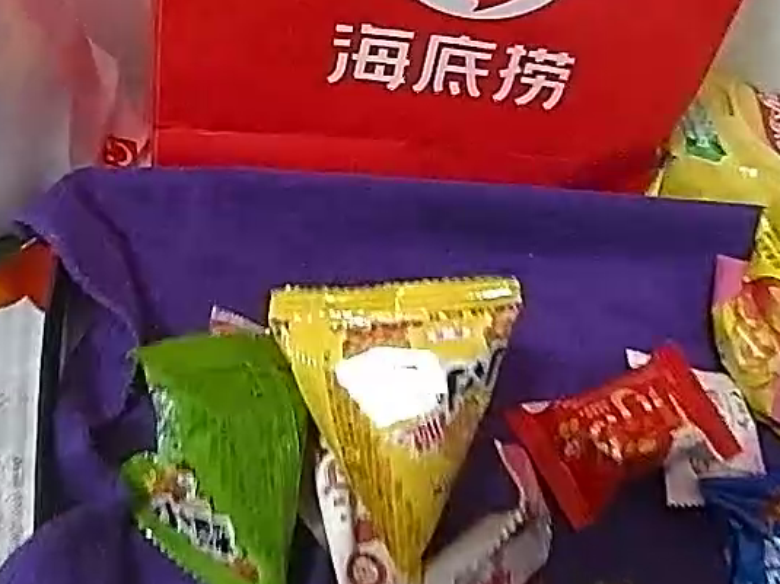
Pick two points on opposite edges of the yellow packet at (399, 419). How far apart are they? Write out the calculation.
Real span ≈ 8.5 cm
Edges: (393, 283), (408, 581)
Span in pixels = √((408 − 393)² + (581 − 283)²) = 298 px
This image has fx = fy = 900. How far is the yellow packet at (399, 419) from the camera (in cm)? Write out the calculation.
Depth = focal length × real span ÷ span in pixels = 900 × 8.5 ÷ 298 = 25.7 cm
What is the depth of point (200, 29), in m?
0.31
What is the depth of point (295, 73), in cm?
32.4
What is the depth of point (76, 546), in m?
0.24
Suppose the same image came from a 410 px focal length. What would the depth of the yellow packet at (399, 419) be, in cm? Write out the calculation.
Depth = focal length × real span ÷ span in pixels = 410 × 8.5 ÷ 298 = 11.7 cm
